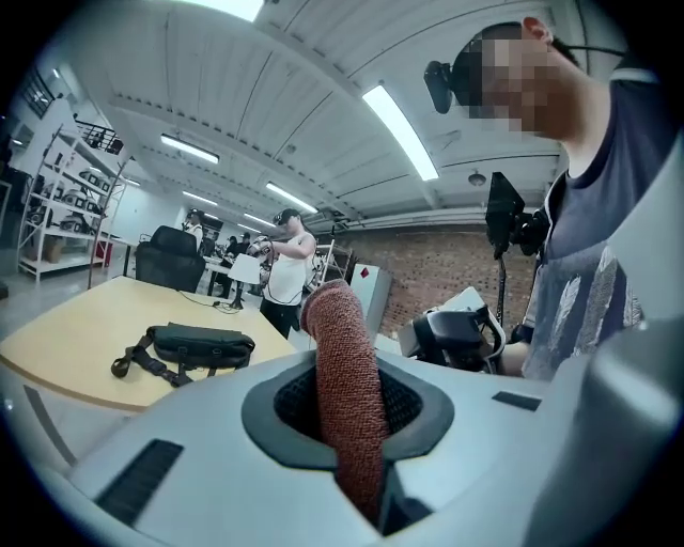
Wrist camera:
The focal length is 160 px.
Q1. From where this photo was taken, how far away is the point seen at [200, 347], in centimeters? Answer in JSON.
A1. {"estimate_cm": 35.3}

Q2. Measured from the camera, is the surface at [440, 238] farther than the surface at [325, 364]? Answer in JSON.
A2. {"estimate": true}

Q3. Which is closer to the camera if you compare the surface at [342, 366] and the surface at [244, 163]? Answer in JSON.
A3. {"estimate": "surface at [342, 366]"}

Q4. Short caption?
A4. Gripper view of a busy workshop

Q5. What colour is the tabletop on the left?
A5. The tabletop is pale yellow.

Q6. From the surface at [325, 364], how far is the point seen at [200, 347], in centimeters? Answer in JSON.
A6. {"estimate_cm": 52.1}

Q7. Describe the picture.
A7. A fisheye view shows a rolled reddish-brown textured item held upright in a gripper, with a dark strapped bag on a table, a person wearing a head-mounted device on the right, and other people working in a large room behind.

